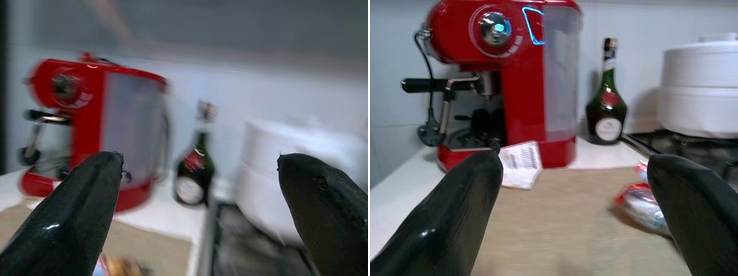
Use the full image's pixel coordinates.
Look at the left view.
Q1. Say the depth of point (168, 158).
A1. 63.0 cm

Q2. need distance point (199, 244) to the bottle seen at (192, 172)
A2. 16.0 cm

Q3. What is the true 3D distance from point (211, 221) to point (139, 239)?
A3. 15.2 cm

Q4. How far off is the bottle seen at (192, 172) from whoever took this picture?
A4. 51.5 cm

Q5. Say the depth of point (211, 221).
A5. 46.3 cm

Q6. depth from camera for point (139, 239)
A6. 37.8 cm

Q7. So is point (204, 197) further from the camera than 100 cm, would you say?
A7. no

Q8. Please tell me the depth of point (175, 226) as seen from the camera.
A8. 43.7 cm

